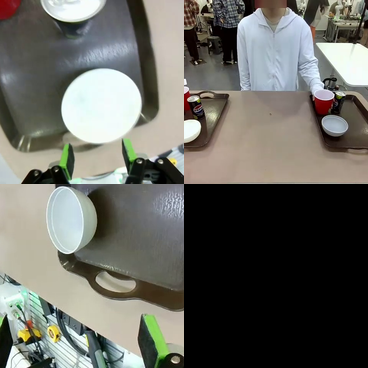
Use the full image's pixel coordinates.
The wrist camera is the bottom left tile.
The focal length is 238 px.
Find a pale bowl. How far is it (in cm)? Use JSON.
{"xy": [71, 219], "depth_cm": 44.0}
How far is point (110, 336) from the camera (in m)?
0.433
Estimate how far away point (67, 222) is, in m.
0.441
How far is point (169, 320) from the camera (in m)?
0.316
